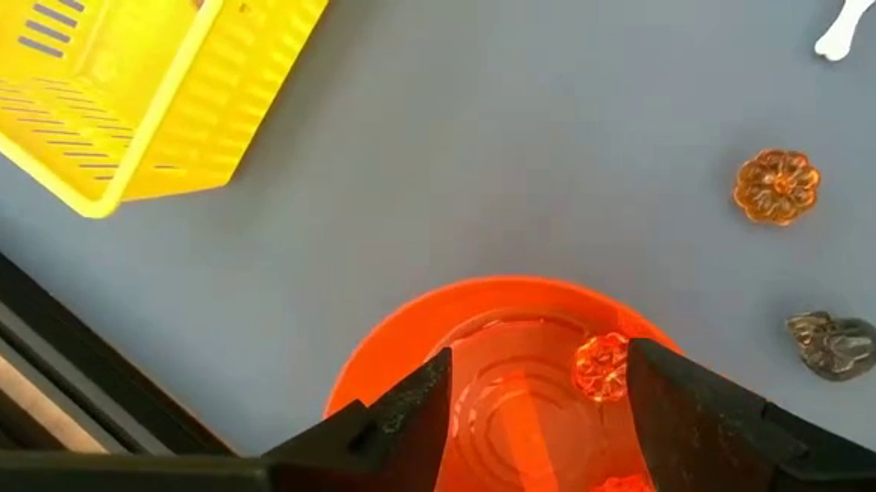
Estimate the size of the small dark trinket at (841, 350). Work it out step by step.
True size ≈ 2.1 cm
Edges: (823, 311), (854, 376)
Apparent size = √((854 - 823)² + (376 - 311)²) = 72 px
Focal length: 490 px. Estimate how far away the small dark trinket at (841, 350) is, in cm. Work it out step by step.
Distance from the camera = focal length · true size / apparent size = 490 · 2.1 / 72 = 14.3 cm
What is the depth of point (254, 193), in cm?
19.4
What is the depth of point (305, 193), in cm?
18.9
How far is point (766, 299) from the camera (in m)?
0.16
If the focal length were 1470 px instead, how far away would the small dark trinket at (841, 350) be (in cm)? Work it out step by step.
Distance from the camera = focal length · true size / apparent size = 1470 · 2.1 / 72 = 42.9 cm
